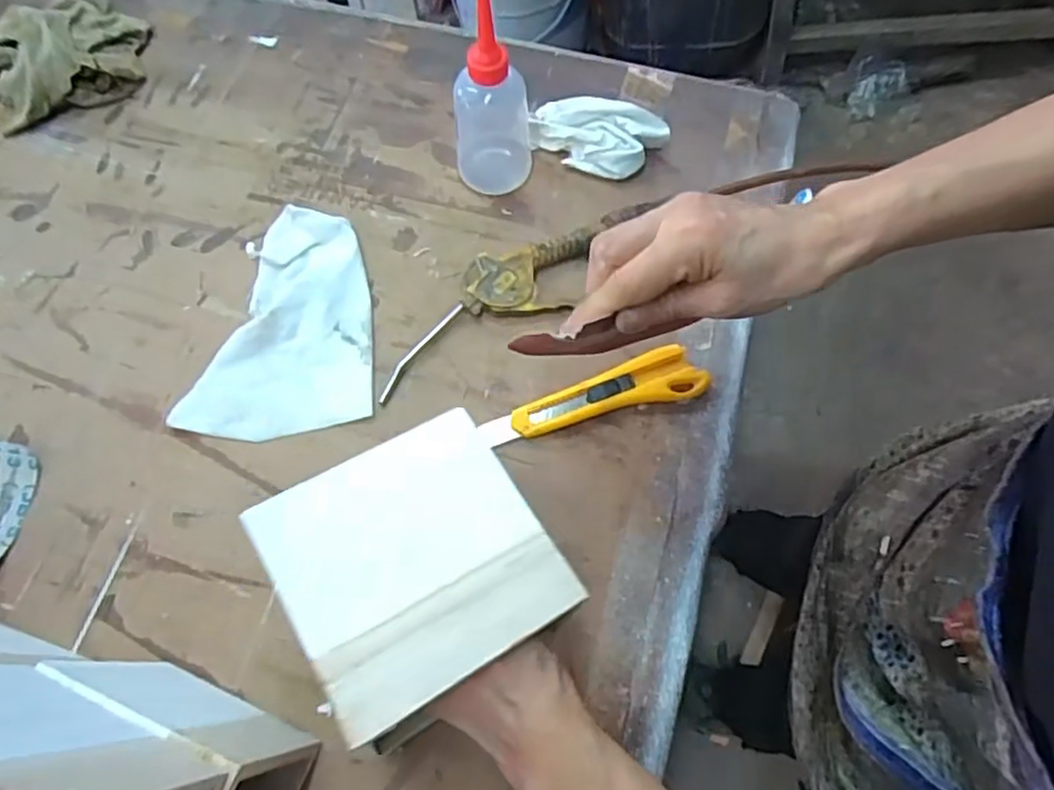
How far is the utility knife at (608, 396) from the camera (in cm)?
50.5
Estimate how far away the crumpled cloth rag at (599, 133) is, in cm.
58.2
